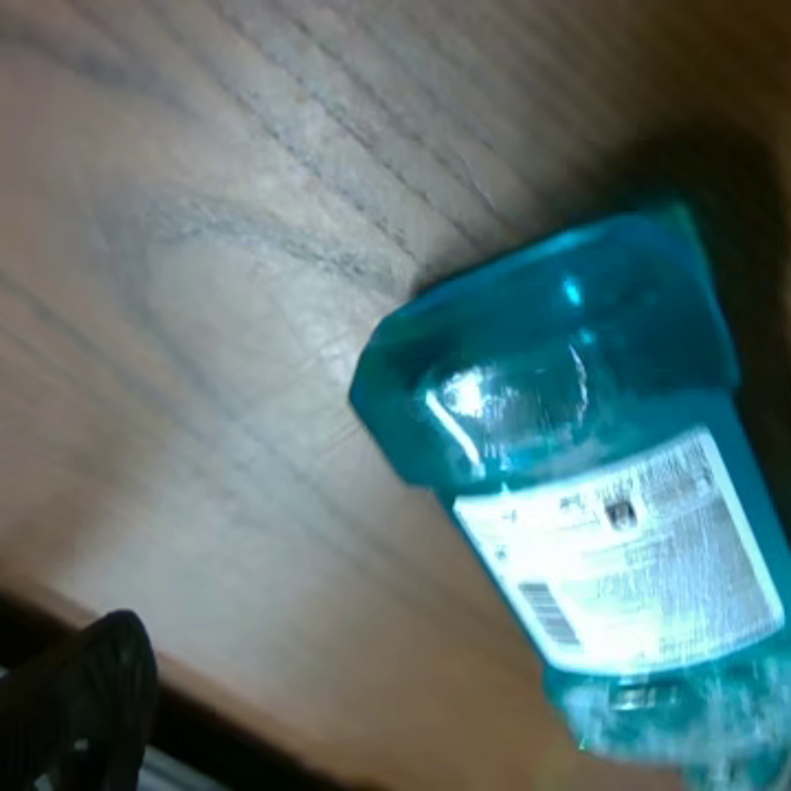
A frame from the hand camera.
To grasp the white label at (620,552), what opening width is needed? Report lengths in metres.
0.053 m
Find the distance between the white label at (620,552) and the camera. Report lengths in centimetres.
14.1 cm
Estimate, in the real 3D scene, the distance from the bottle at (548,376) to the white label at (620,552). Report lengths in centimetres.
4.1 cm
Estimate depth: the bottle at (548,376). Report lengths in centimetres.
12.5 cm
